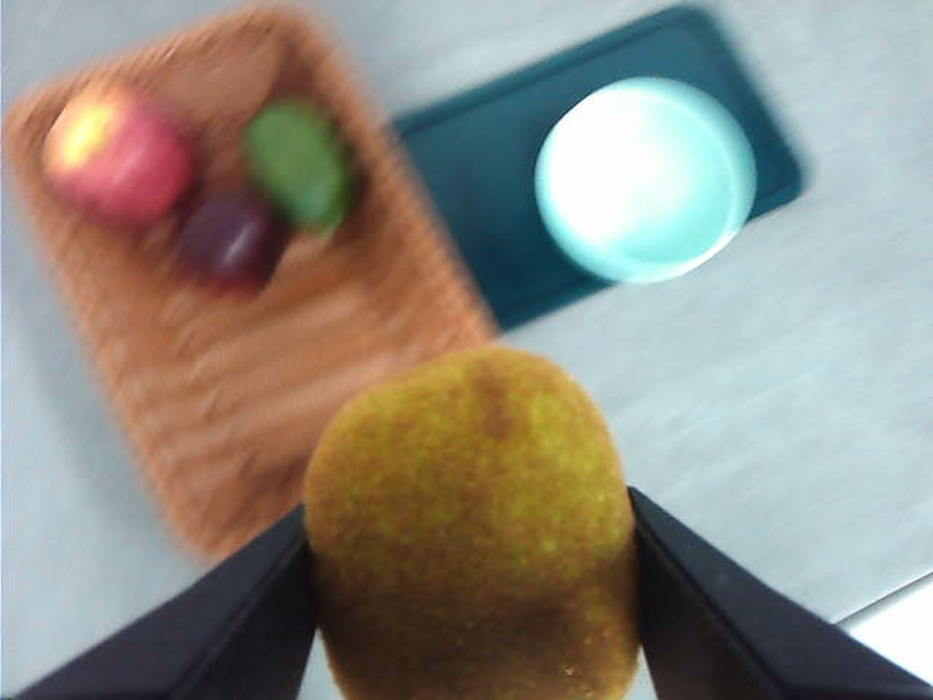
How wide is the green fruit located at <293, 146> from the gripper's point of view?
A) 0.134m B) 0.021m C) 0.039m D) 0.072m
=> D
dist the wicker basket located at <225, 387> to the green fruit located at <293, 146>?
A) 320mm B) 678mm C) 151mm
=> C
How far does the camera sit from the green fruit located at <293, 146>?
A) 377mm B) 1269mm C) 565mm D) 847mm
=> A
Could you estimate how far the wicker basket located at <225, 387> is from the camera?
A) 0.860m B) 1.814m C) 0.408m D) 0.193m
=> C
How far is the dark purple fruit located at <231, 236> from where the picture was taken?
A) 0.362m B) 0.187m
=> A
